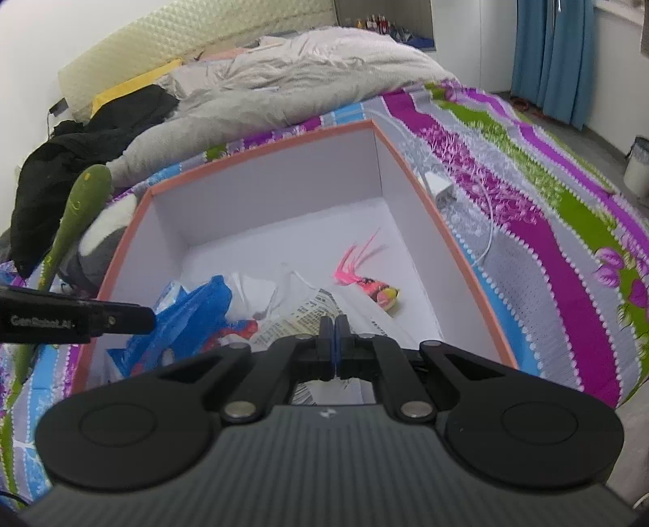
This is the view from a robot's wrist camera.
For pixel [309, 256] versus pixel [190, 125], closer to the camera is pixel [309, 256].
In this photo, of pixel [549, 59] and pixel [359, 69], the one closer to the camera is pixel [359, 69].
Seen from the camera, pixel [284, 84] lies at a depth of 659 mm.
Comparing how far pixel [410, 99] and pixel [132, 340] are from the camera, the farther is pixel [410, 99].
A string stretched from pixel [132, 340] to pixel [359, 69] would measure 771 mm.
